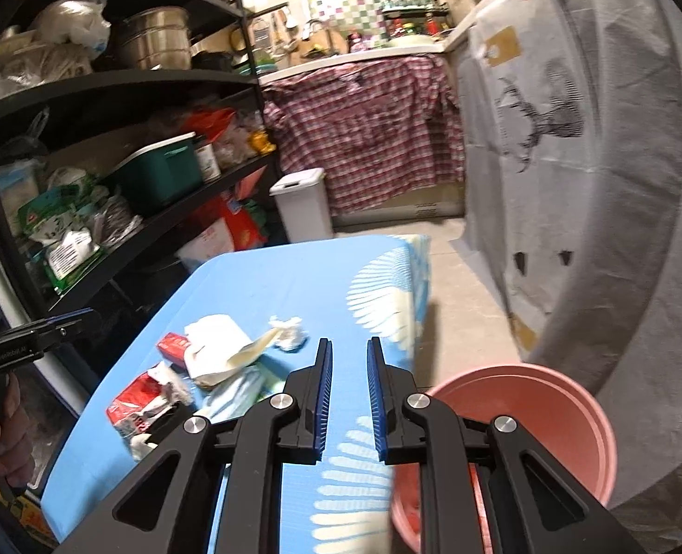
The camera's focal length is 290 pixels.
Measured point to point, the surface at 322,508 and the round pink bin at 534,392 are 10.9 in apart.
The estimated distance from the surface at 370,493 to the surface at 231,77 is 46.2 in.
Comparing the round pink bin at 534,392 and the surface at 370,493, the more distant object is the round pink bin at 534,392.
